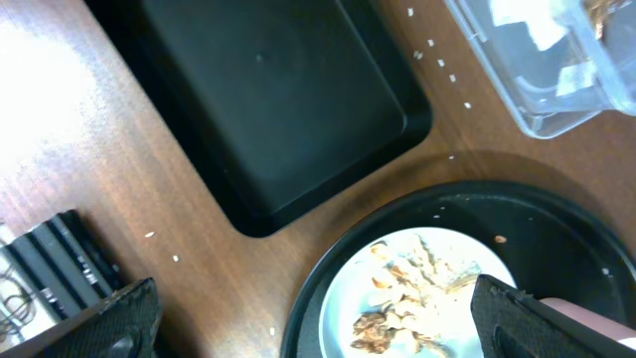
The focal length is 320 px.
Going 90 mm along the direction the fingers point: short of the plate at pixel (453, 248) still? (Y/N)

Y

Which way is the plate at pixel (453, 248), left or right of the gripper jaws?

right

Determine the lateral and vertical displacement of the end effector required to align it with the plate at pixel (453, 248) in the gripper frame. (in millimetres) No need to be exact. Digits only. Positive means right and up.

127, -118

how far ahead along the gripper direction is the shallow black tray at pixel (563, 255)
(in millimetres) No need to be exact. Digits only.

178

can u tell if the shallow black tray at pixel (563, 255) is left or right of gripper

right

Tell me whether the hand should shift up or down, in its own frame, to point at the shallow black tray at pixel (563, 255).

down

